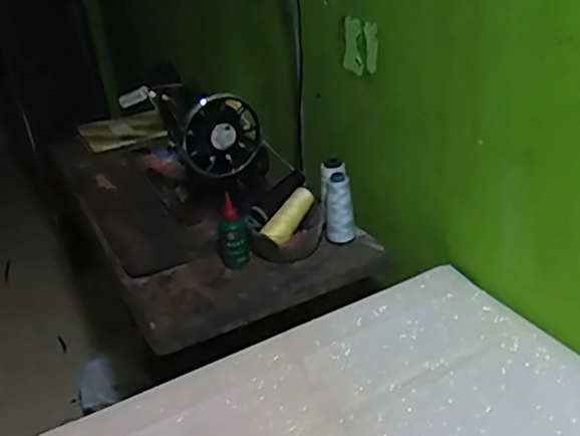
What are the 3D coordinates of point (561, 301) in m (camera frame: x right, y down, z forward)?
(0.324, 0.100, 0.743)

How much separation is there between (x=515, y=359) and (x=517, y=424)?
0.096 meters

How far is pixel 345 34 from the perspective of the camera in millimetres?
924

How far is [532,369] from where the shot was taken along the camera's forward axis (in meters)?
0.714

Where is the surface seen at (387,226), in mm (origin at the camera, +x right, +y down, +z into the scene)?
(160, 14, 1014)

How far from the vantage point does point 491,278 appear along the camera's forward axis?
33.04 inches

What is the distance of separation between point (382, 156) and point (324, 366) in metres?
0.385

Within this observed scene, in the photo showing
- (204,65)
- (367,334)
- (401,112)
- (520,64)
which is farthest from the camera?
(204,65)

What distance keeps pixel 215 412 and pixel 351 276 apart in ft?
1.025

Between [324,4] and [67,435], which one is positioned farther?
[324,4]

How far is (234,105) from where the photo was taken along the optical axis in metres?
0.943

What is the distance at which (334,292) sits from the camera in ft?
2.997

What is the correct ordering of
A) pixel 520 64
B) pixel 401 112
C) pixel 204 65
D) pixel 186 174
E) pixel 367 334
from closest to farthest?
pixel 520 64, pixel 367 334, pixel 401 112, pixel 186 174, pixel 204 65

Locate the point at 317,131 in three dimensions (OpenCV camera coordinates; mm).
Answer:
(49, -154, 1100)

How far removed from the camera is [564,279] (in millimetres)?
721

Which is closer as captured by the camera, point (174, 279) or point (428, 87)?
point (428, 87)

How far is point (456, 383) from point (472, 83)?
35.3 centimetres

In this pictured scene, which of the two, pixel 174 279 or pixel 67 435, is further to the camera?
pixel 174 279

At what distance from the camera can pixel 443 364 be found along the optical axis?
72.9 centimetres

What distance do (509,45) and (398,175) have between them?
12.58 inches

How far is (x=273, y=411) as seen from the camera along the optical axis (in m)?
0.685

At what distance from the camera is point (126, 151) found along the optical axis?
1319 millimetres

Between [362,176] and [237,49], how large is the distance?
412mm
